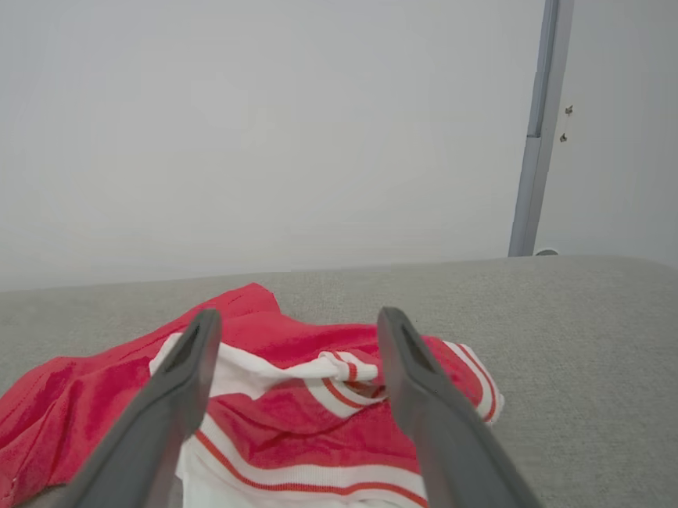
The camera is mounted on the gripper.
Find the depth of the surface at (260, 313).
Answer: approximately 11.6 in
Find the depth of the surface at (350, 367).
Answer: approximately 7.1 in
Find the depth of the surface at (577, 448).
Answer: approximately 9.0 in
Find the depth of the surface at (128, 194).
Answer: approximately 21.7 in
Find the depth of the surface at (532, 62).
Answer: approximately 20.8 in
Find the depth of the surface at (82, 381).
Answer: approximately 9.1 in
